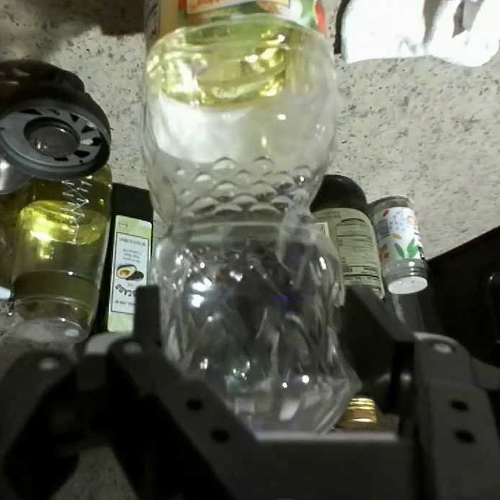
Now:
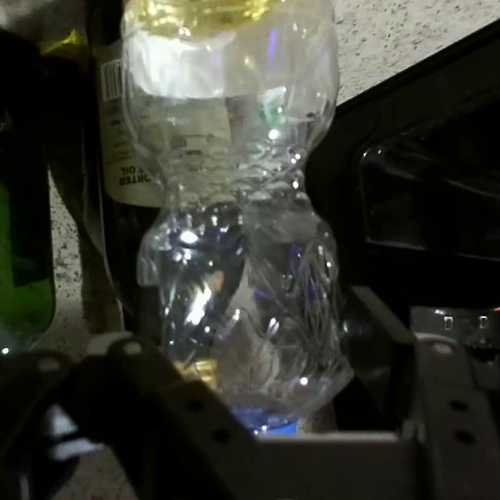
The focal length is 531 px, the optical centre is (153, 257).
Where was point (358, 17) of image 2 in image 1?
[468, 189]
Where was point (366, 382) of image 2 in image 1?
on the gripper
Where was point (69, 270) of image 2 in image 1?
hidden
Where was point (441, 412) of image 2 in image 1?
on the gripper
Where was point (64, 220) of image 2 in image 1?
hidden
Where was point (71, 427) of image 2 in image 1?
on the gripper
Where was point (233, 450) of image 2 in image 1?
on the gripper
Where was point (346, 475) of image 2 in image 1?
on the gripper
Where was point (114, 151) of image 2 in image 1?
hidden
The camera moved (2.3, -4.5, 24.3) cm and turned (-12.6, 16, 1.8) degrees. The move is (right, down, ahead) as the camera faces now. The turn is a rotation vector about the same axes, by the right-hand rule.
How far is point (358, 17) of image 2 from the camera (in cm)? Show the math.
Same point in image 1: (468, 189)
Lens distortion: small
With the camera's turn undone = (468, 189) rotated by (12.6, -16, -1.8) degrees = (299, 72)
Parallax in x = 299 - 358 = -59 px
Pixels from centre = 299 - 153 = 146 px
Depth = (focal length × move right - pixels from centre × move ahead) / parallax = (531 × 2.3 - 146 × 24.3) / (-59) = (1221.3 - 3547.8) / (-59) = -2326.5 / (-59) = 39.4 cm
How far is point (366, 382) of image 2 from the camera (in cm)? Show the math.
Same point in image 1: it moves with the camera, so can't triangulate
Depth by eye ≈ 14.6 cm
